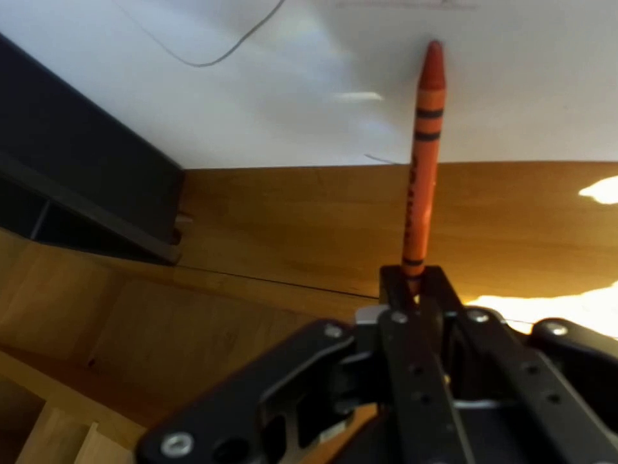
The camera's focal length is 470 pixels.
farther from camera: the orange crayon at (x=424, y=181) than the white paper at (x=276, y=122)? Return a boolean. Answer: false
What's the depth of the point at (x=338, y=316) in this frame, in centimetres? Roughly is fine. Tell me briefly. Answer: The point at (x=338, y=316) lies at roughly 44cm from the camera.
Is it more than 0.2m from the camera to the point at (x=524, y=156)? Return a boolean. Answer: false
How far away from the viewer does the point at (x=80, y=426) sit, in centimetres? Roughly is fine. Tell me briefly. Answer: The z-distance from the camera to the point at (x=80, y=426) is 40cm.
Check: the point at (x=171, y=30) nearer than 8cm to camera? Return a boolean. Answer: false
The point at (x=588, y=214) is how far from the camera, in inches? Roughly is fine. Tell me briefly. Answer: Measured from the camera, the point at (x=588, y=214) is 7in away.
